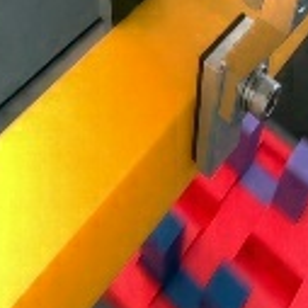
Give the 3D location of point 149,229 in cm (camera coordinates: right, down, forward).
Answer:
(-0.2, 2.1, 13.8)

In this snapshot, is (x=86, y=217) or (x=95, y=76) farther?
(x=95, y=76)

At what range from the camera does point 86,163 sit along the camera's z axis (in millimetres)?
112

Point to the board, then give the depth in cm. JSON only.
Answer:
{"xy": [296, 304], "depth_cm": 35.6}

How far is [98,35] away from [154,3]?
0.477m

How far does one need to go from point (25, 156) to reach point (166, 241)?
0.224m

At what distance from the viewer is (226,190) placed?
41.5 centimetres

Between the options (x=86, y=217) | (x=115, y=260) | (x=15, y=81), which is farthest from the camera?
(x=15, y=81)

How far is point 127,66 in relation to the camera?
0.433 feet

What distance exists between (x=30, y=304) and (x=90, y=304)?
0.033 meters

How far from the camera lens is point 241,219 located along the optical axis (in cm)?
41.0

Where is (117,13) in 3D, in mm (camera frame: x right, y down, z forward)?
(-14, -39, 144)

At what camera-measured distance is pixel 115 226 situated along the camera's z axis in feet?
0.382

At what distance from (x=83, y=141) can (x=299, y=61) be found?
0.388 metres

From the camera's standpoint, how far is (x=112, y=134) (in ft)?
0.384

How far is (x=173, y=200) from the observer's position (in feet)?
0.473

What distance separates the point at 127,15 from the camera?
147 mm
